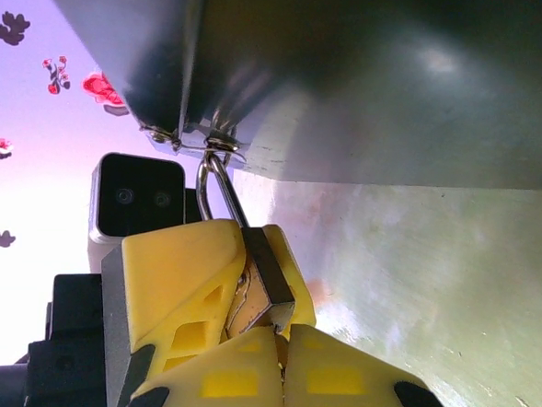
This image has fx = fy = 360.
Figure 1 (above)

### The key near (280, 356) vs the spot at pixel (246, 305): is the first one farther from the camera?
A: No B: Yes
A: No

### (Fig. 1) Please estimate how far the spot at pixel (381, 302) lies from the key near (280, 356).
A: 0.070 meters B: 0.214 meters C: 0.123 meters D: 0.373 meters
C: 0.123 meters

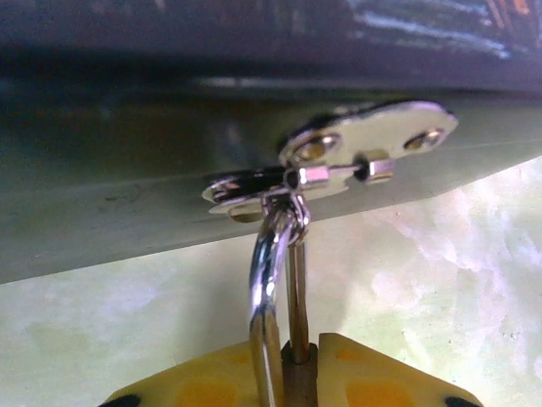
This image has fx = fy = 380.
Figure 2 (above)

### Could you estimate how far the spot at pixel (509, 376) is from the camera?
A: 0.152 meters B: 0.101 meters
A: 0.152 meters

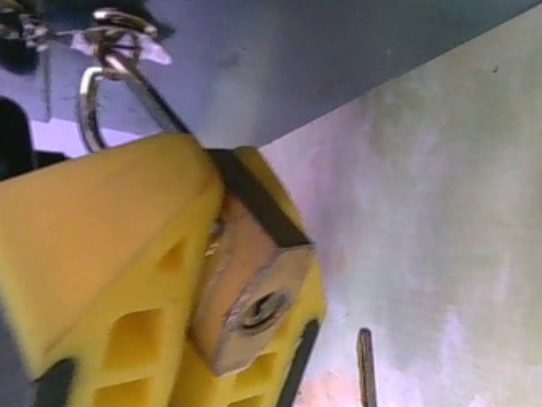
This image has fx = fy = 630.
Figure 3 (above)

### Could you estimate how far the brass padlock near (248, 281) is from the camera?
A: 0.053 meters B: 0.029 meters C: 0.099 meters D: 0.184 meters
C: 0.099 meters

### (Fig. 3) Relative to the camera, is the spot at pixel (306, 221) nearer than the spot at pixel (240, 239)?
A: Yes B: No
B: No

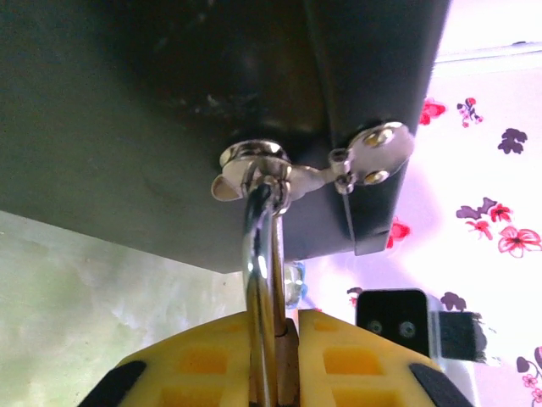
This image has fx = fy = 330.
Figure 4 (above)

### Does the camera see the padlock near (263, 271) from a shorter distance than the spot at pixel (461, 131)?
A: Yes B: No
A: Yes

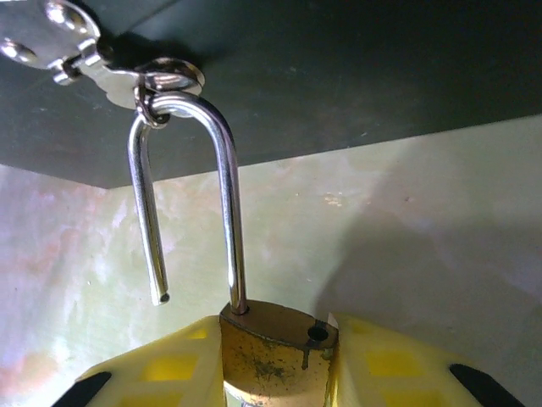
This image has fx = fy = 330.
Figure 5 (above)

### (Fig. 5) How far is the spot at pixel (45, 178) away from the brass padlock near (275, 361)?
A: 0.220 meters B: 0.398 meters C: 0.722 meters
A: 0.220 meters

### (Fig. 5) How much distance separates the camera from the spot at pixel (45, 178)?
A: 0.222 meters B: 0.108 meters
A: 0.222 meters

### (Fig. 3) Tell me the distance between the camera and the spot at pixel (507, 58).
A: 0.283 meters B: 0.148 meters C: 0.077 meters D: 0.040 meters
B: 0.148 meters

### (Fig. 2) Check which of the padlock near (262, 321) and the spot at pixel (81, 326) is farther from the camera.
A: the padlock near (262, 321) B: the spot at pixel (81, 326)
B: the spot at pixel (81, 326)

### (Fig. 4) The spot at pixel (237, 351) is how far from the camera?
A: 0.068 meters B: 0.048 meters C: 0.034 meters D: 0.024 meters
A: 0.068 meters

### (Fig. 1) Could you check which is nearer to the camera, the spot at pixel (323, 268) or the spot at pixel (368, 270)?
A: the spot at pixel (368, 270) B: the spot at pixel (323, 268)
A: the spot at pixel (368, 270)

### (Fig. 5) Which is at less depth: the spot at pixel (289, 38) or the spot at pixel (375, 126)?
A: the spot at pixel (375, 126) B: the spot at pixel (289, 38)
B: the spot at pixel (289, 38)

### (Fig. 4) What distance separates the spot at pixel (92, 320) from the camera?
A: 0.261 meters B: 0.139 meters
B: 0.139 meters

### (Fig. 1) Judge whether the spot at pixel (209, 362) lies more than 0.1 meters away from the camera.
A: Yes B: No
B: No

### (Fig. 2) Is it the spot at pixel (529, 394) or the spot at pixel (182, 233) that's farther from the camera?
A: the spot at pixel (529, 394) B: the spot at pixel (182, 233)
A: the spot at pixel (529, 394)

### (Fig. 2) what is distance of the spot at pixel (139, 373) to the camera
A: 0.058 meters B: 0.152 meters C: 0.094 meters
C: 0.094 meters

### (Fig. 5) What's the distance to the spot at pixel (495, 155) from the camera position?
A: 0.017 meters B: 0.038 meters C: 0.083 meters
C: 0.083 meters

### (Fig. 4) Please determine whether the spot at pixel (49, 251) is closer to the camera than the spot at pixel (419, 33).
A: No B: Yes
A: No

